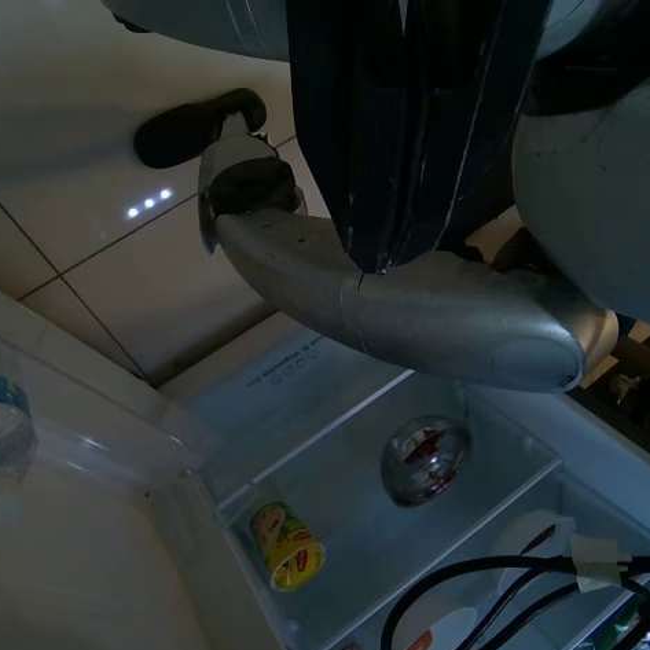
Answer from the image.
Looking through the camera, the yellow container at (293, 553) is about 70 centimetres away.
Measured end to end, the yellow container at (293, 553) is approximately 11 centimetres.
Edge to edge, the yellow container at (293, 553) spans 7 centimetres.
